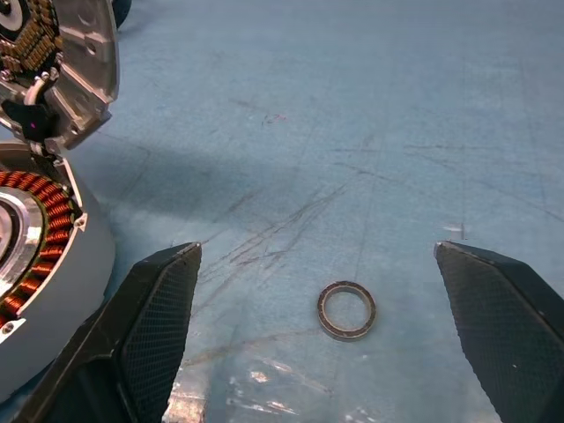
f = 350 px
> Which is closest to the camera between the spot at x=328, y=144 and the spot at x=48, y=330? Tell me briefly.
The spot at x=48, y=330 is nearer.
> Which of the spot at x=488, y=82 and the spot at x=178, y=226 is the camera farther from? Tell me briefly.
The spot at x=488, y=82, I'd say.
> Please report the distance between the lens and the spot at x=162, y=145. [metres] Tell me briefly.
The depth is 0.182 metres.
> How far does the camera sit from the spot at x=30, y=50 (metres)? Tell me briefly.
Around 0.116 metres.
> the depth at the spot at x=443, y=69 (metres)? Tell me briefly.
Depth: 0.212 metres.
